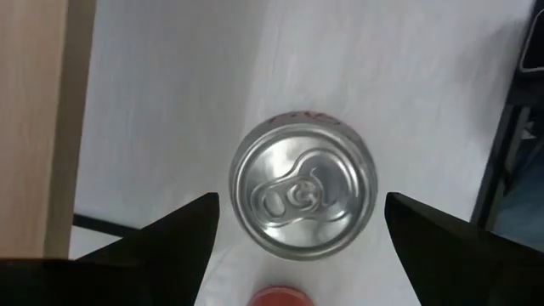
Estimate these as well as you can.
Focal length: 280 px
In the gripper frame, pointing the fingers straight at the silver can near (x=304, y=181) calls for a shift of 12 mm to the right and 33 mm down.
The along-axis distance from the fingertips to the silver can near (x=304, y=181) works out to 91 mm.
